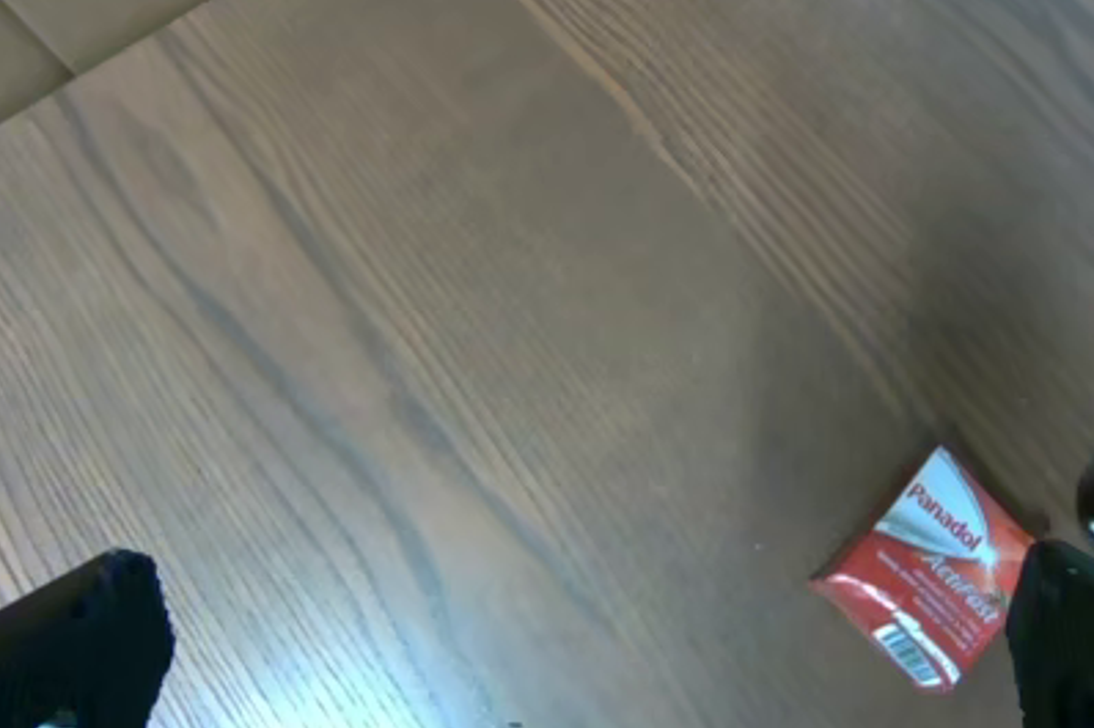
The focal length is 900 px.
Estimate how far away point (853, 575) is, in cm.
40.4
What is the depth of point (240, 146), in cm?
51.6
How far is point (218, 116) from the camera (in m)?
0.524
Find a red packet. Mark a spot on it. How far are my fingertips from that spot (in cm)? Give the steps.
Where the fingertips would meet: at (558, 594), depth ≈ 9.5 cm
Red packet: at (924, 581), depth ≈ 39.7 cm
Ahead = object depth − fingertip depth = 39.7 − 9.5 = 30.2 cm
Right of the fingertips ≈ 16.1 cm
Down from the fingertips ≈ 10.1 cm
Total distance = √(ahead² + right² + down²) = √(30.2² + 16.1² + 10.1²) = 35.7 cm
